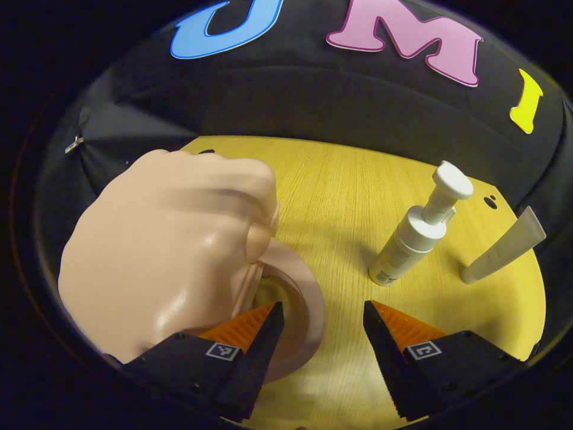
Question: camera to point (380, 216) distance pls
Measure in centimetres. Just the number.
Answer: 30.5

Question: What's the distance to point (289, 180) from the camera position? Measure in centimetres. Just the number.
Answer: 37.9

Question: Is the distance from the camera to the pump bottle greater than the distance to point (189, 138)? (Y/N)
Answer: N

